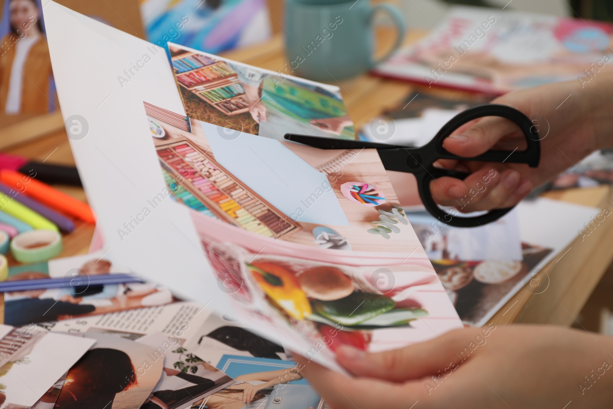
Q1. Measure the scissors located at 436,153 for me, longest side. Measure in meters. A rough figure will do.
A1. 0.19 meters

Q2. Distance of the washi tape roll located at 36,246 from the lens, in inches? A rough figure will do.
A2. 22 inches

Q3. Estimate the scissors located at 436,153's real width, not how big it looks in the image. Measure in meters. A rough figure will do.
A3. 0.07 meters

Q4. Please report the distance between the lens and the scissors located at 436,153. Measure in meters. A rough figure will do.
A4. 0.53 meters

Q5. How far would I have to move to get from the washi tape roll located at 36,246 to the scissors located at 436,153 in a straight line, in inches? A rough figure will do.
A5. 13 inches

